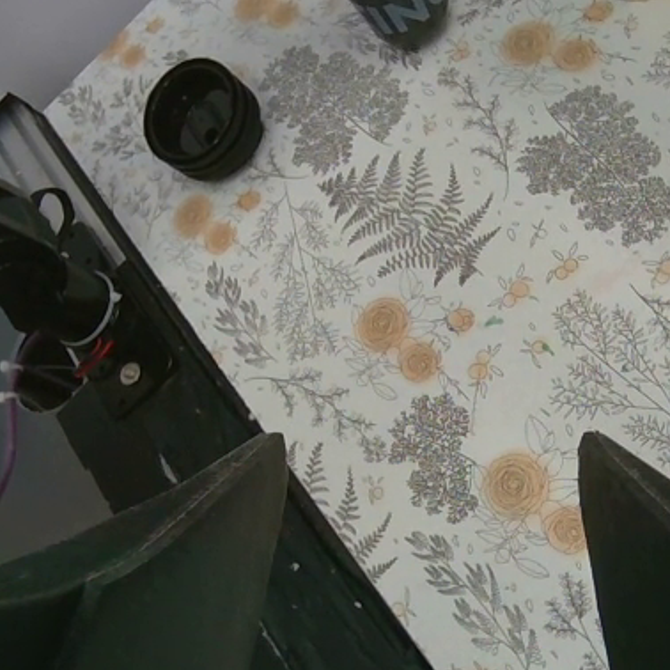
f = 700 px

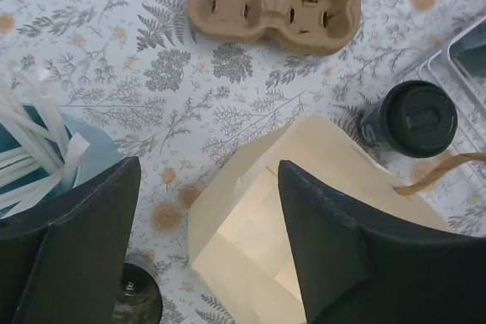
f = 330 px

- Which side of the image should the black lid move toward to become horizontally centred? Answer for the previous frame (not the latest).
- right
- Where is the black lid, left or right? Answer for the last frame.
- right
